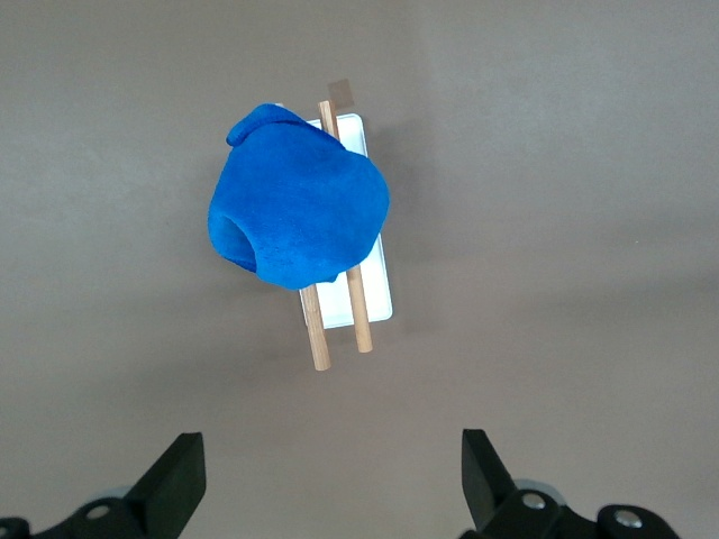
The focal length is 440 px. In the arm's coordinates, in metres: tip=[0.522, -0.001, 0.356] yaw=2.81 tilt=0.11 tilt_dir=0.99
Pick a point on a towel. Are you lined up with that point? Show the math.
Towel: at (297, 219)
Where the gripper would land: (359, 284)
Offset right in the picture ~ -0.044 m
Offset up in the picture ~ 0.069 m
Picture right, in the arm's axes = (cos(yaw), sin(yaw)) = (cos(2.81), sin(2.81)) = (-0.946, 0.326)
Picture up, in the arm's axes = (-sin(yaw), cos(yaw)) = (-0.326, -0.946)
Move = offset right * picture right + offset up * picture up = -0.044 * (-0.946, 0.326) + 0.069 * (-0.326, -0.946) = (0.019, -0.080) m
Target = tip + move = (0.522, -0.001) + (0.019, -0.080) = (0.541, -0.081) m
Length of the move = sqrt(0.019**2 + (-0.080)**2) = 0.082 m
Lined up (within 0.02 m)? 0.082 >= 0.02, so no
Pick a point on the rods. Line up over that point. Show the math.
Rods: at (360, 319)
Where the gripper would land: (359, 284)
Offset right in the picture ~ 0.000 m
Offset up in the picture ~ -0.034 m
Picture right, in the arm's axes = (cos(yaw), sin(yaw)) = (cos(2.81), sin(2.81)) = (-0.946, 0.326)
Picture up, in the arm's axes = (-sin(yaw), cos(yaw)) = (-0.326, -0.946)
Move = offset right * picture right + offset up * picture up = 0.000 * (-0.946, 0.326) + (-0.034) * (-0.326, -0.946) = (0.011, 0.032) m
Target = tip + move = (0.522, -0.001) + (0.011, 0.032) = (0.533, 0.031) m
Length of the move = sqrt(0.011**2 + 0.032**2) = 0.034 m
Already lined up (within 0.02 m)? 0.034 >= 0.02, so no
